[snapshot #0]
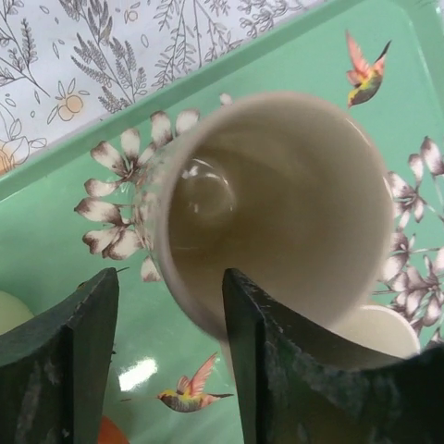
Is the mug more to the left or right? Right.
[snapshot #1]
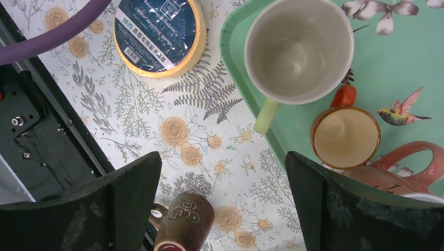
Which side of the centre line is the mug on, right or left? Right.
